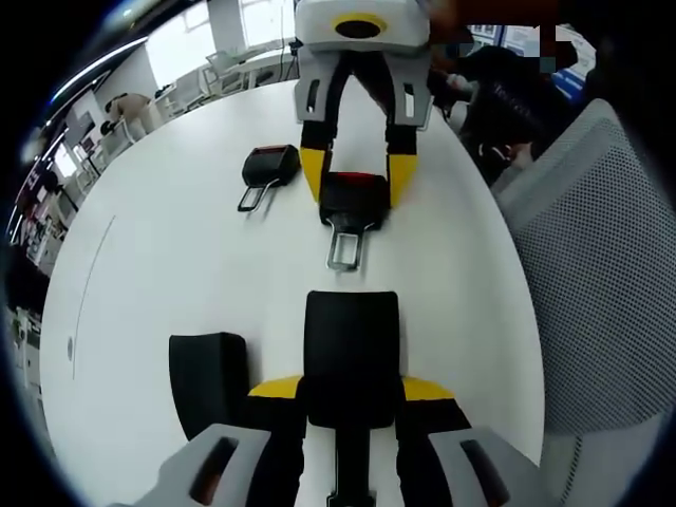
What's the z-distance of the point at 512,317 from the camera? approximately 14cm
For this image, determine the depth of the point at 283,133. approximately 25cm
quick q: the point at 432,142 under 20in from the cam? yes
